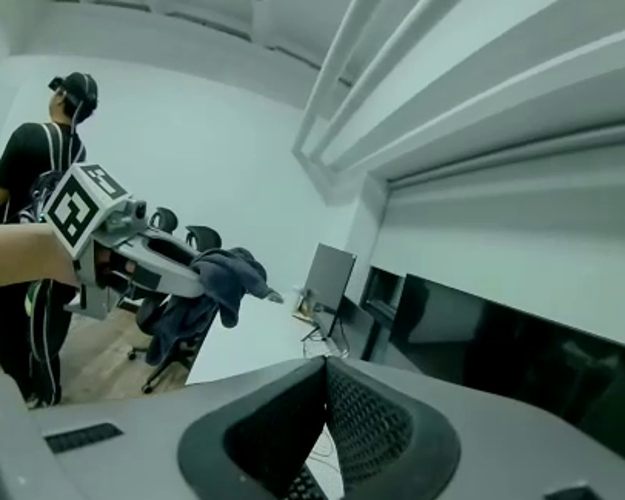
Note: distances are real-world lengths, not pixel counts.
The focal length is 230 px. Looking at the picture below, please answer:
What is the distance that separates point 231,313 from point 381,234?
145.1cm

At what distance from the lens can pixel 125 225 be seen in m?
0.213

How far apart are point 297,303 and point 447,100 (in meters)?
1.405

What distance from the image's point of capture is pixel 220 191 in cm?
209.2

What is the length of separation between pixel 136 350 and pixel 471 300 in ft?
7.344

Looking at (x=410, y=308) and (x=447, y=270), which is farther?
(x=447, y=270)

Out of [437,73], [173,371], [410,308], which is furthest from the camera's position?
[173,371]

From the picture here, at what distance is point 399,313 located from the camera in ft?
1.661

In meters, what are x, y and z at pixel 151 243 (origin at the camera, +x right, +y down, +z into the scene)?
(-0.186, -0.007, 0.243)

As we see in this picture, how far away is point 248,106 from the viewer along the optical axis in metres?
2.104

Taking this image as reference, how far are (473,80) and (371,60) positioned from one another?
6.209 ft

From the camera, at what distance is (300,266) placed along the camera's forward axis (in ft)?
7.562

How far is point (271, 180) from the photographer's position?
2209mm

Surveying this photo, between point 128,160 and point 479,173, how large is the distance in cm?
273.8

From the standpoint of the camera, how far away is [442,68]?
28.03 inches

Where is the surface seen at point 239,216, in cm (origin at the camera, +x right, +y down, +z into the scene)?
(-69.1, -31.8, 214.3)

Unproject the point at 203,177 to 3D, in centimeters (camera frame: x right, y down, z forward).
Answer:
(-102.6, -67.5, 204.6)

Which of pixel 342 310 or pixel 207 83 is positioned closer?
pixel 342 310

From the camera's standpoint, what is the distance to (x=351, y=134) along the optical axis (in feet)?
5.656

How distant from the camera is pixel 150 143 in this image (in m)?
1.889

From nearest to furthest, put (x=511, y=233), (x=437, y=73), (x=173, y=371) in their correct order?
(x=511, y=233), (x=437, y=73), (x=173, y=371)

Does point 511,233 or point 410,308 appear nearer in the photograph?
point 410,308

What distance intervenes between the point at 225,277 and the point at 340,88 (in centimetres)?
290.0
